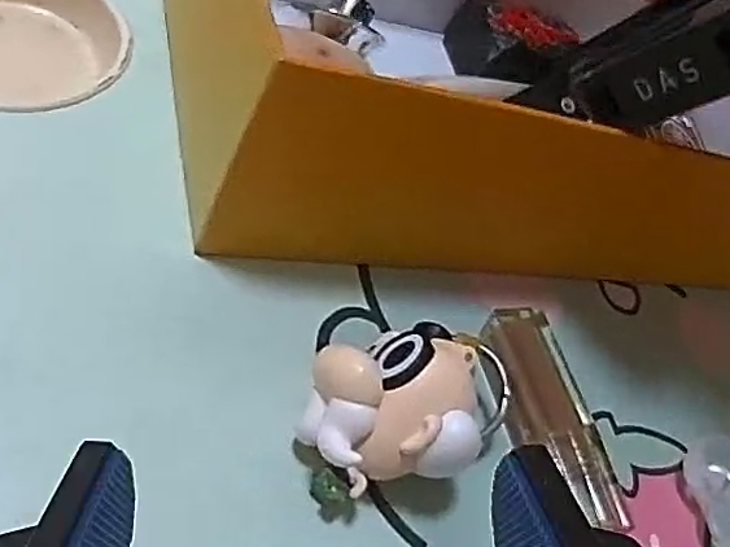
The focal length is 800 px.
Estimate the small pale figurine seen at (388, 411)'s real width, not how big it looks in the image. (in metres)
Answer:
approximately 0.040 metres
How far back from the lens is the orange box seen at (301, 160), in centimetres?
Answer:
approximately 18.5 centimetres
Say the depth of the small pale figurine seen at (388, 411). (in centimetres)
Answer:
approximately 16.3 centimetres
